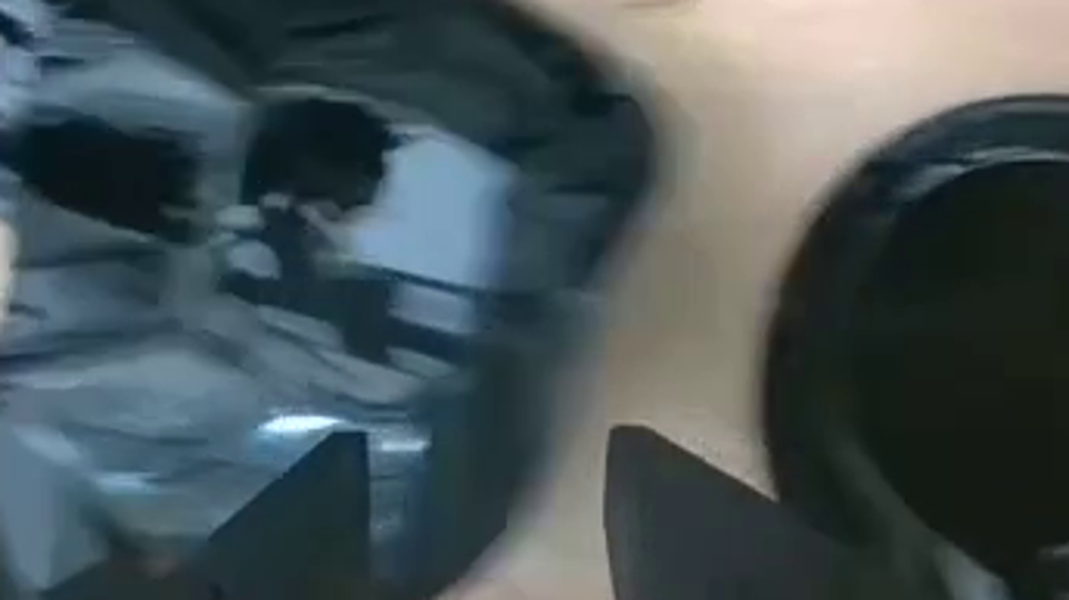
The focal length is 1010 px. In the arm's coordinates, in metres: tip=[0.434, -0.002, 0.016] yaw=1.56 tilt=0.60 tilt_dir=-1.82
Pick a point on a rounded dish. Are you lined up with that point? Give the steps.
Rounded dish: at (318, 200)
Going straight down, the gripper lands at: (502, 468)
Error right in the image ≈ -0.022 m
Error up in the image ≈ 0.028 m
Image right, in the arm's axes = (cos(yaw), sin(yaw)) = (cos(1.56), sin(1.56)) = (0.011, 1.000)
Image up, in the arm's axes = (-sin(yaw), cos(yaw)) = (-1.000, 0.011)
Move = error right × image right + error up × image up = -0.022 × (0.011, 1.000) + 0.028 × (-1.000, 0.011) = (-0.028, -0.022) m
Goal = tip + move = (0.434, -0.002) + (-0.028, -0.022) = (0.406, -0.024) m
Distance to move = √((-0.028)² + (-0.022)²) = 0.036 m
Lined up (within 0.02 m)? 0.036 ≥ 0.02, so no
